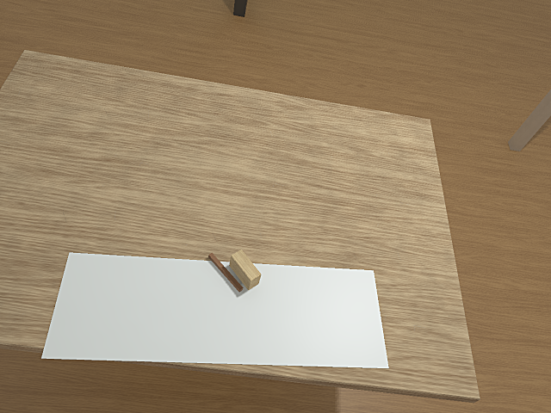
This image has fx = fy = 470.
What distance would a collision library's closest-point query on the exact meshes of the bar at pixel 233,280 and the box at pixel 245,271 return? about 0.3 in
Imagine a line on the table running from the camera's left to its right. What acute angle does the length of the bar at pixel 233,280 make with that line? about 48°
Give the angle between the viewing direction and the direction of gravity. about 36°
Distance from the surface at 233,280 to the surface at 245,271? about 1.5 in
